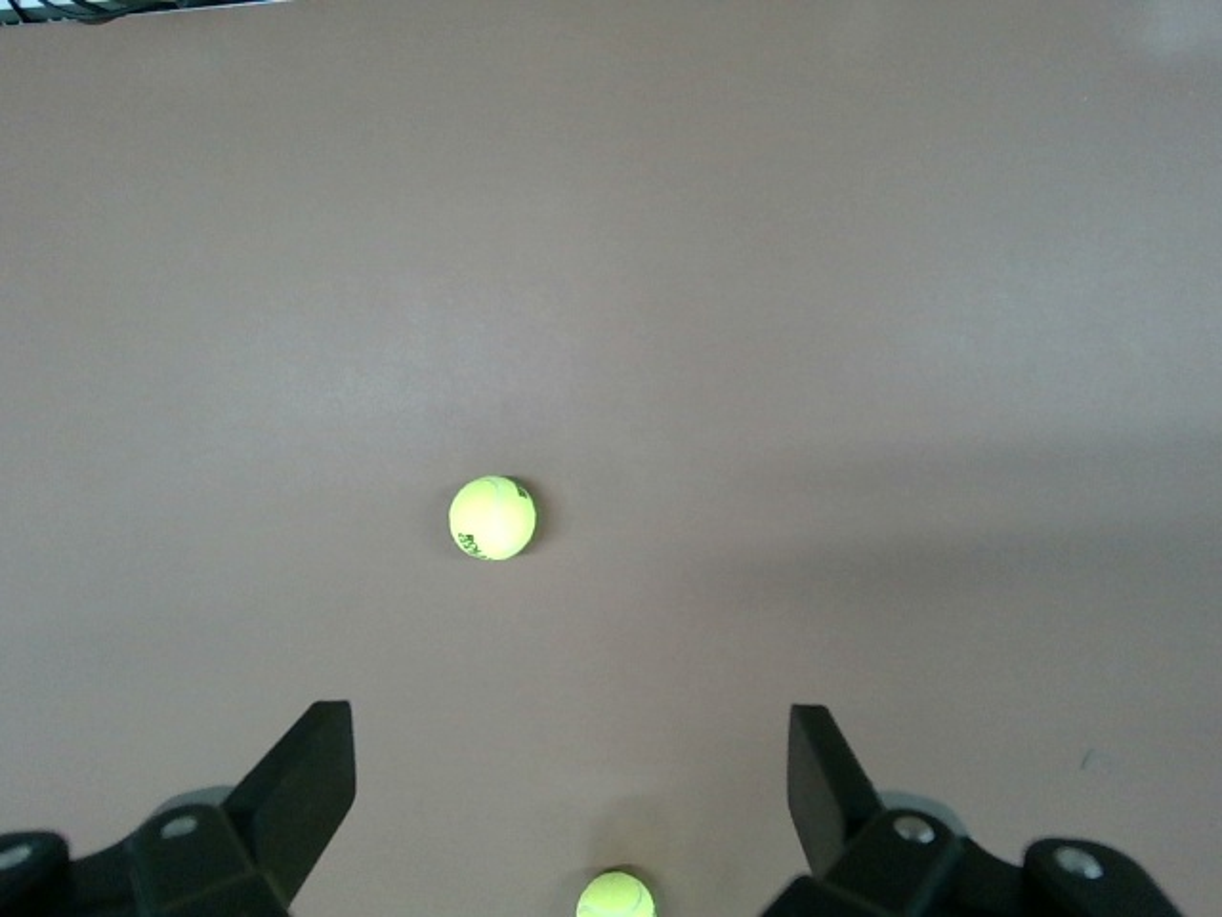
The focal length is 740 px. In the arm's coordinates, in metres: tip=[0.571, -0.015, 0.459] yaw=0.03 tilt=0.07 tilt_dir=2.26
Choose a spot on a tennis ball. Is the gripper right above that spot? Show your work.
Tennis ball: at (493, 507)
Going straight down, the gripper lands at: (628, 520)
Offset right in the picture ~ -0.104 m
Offset up in the picture ~ 0.018 m
Picture right, in the arm's axes = (cos(yaw), sin(yaw)) = (cos(0.03), sin(0.03)) = (1.000, 0.030)
Picture up, in the arm's axes = (-sin(yaw), cos(yaw)) = (-0.030, 1.000)
Move = offset right * picture right + offset up * picture up = -0.104 * (1.000, 0.030) + 0.018 * (-0.030, 1.000) = (-0.105, 0.015) m
New position = tip + move = (0.571, -0.015) + (-0.105, 0.015) = (0.466, 0.000) m
Length of the move = sqrt((-0.105)**2 + 0.015**2) = 0.106 m
Lined up (within 0.02 m)? 0.106 >= 0.02, so no
